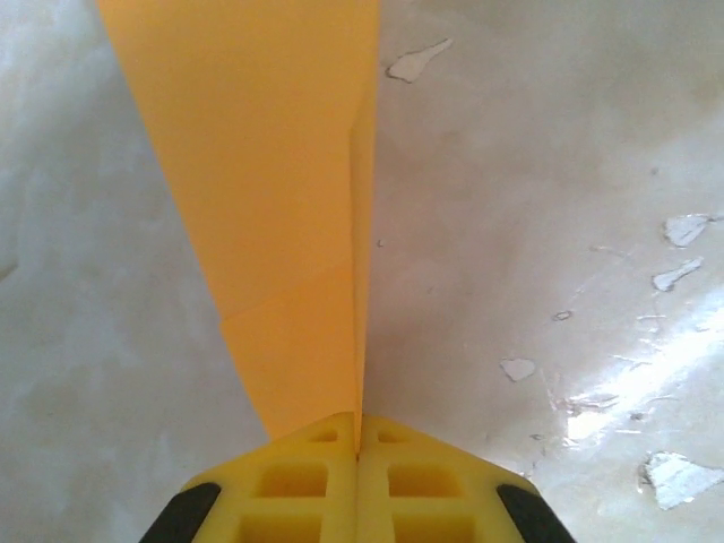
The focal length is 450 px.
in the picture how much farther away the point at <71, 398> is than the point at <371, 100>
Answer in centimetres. Something like 3.0 centimeters.
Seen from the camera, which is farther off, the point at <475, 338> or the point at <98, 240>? Farther: the point at <98, 240>
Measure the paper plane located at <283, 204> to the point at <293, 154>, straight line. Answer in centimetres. Roughly 1.3 centimeters.
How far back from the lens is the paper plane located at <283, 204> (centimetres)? It's 11.8 centimeters away.
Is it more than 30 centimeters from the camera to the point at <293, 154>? No.
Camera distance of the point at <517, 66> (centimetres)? 10.3 centimeters.
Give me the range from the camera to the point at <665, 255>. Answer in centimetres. Looks like 9.8 centimeters.
